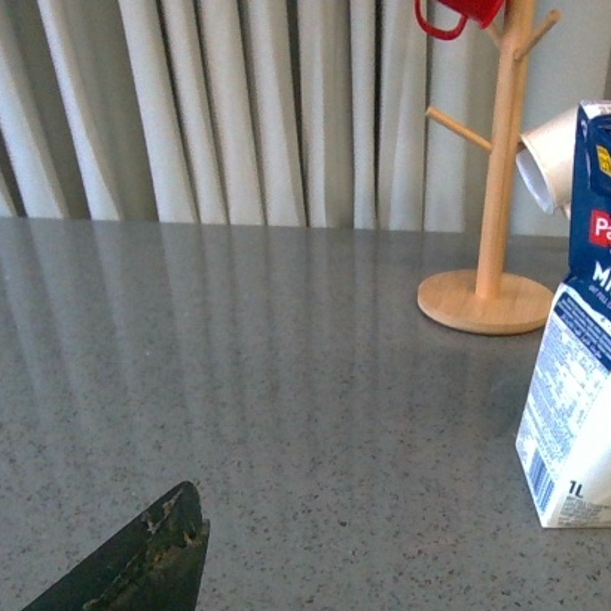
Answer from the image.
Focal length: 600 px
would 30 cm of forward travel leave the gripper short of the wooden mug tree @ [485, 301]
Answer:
Yes.
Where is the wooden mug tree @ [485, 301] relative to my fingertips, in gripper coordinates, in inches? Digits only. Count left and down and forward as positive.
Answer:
[-3.2, 5.7, 16.2]
